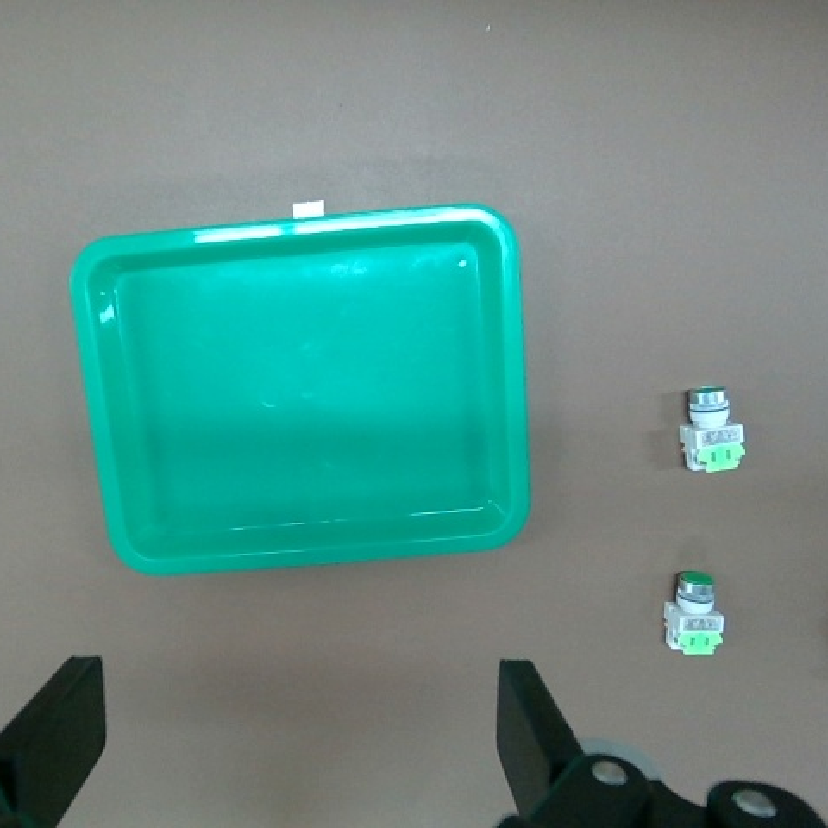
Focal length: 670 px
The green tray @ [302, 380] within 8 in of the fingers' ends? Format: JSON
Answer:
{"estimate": false}
